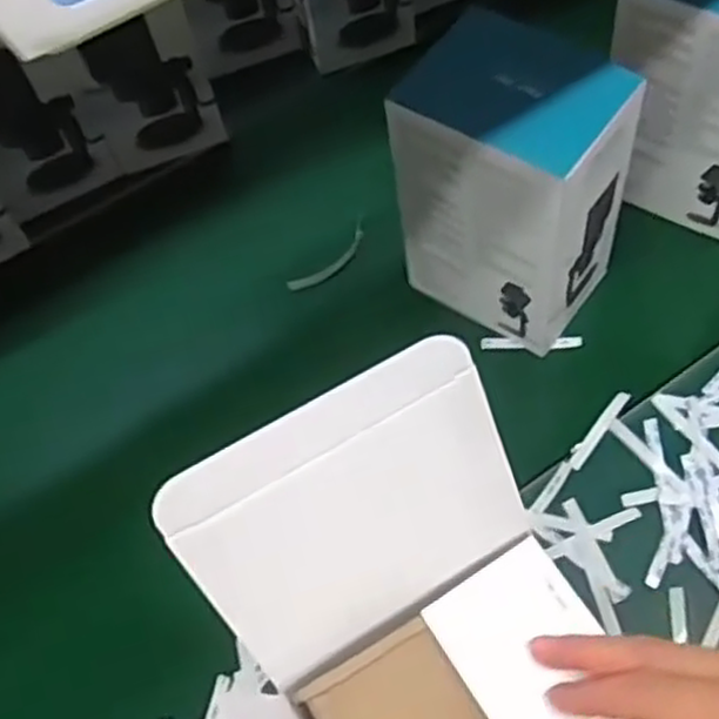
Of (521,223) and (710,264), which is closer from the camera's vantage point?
(521,223)

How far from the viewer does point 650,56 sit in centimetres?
67.3

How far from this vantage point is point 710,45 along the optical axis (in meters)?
0.631

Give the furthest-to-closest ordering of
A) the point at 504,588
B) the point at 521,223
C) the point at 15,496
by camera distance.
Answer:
the point at 15,496 → the point at 521,223 → the point at 504,588

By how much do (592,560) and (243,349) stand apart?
38.7cm

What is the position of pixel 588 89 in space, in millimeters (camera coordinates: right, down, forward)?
(161, -189, 585)

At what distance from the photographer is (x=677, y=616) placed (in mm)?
607

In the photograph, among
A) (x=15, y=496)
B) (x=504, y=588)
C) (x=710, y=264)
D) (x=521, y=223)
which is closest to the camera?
(x=504, y=588)

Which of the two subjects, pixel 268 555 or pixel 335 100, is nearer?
pixel 268 555

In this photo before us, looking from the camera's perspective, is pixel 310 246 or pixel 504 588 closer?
pixel 504 588

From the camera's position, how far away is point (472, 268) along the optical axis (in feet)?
2.306

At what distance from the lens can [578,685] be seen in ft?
1.242

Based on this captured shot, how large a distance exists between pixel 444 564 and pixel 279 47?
712 millimetres

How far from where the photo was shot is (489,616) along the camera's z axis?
1.344ft

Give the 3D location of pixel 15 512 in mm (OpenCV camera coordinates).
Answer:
(-303, 137, 780)

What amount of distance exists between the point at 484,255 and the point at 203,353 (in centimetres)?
29.9

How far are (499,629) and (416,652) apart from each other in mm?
42

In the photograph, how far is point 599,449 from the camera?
0.681 metres

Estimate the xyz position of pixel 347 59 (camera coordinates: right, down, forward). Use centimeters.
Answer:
(-1.0, -32.5, 93.2)

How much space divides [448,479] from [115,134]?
0.613m

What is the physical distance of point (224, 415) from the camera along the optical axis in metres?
0.821

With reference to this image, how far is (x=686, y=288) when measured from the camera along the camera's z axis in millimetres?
951

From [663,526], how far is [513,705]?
0.306m
